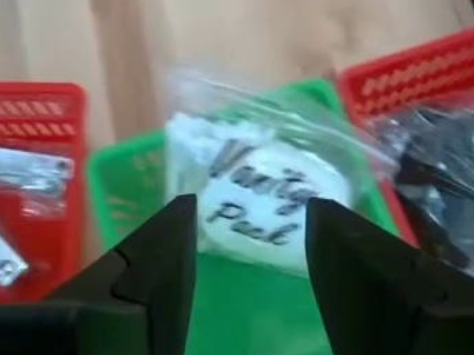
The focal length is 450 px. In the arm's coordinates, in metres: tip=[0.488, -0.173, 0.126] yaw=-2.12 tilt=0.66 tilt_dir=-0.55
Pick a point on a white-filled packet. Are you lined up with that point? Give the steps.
White-filled packet: pixel (249, 191)
Spot straight below the gripper: (233, 239)
Error right in the picture ≈ 0.005 m
Error up in the picture ≈ 0.016 m
Picture right, in the arm's axes = (cos(yaw), sin(yaw)) = (cos(-2.12), sin(-2.12)) = (-0.522, -0.853)
Picture up, in the arm's axes = (-sin(yaw), cos(yaw)) = (0.853, -0.522)
Move = error right * picture right + error up * picture up = 0.005 * (-0.522, -0.853) + 0.016 * (0.853, -0.522) = (0.011, -0.013) m
Goal = tip + move = (0.488, -0.173) + (0.011, -0.013) = (0.499, -0.186) m
Distance to move = sqrt(0.011^2 + (-0.013)^2) = 0.017 m
Lined up (within 0.02 m)? 0.017 < 0.02, so yes
